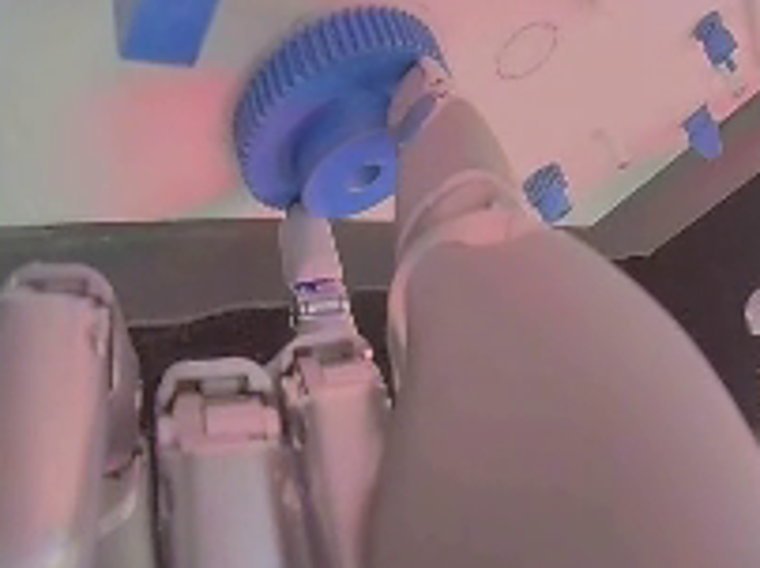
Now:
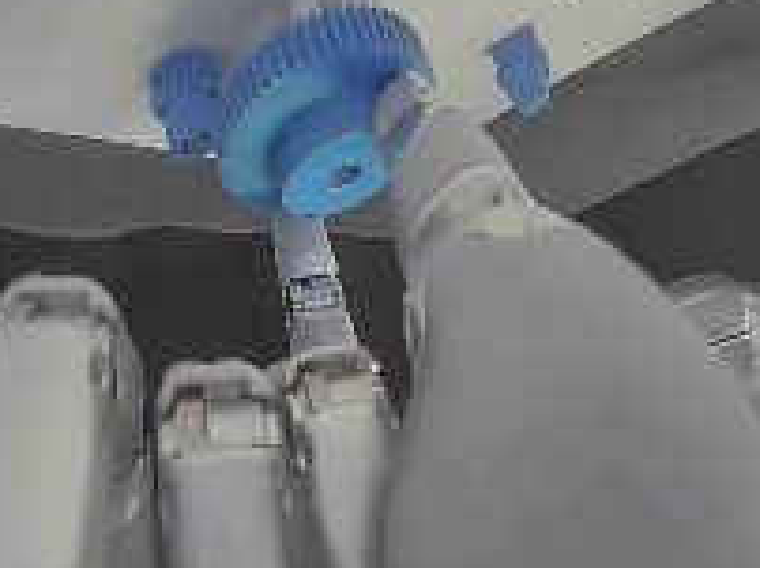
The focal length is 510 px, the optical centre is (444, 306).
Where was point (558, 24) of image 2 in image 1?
[720, 99]
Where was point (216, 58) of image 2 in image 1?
[559, 165]
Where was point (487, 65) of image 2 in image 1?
[678, 132]
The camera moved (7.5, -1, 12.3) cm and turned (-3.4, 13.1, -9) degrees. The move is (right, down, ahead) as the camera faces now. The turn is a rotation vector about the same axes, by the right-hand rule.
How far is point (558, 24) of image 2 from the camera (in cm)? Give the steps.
Match in image 1: (720, 99)
Lens distortion: too large to triangulate
Depth ≈ 18.3 cm
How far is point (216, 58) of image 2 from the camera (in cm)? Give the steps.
Match in image 1: (559, 165)
Lens distortion: too large to triangulate
Depth ≈ 13.0 cm
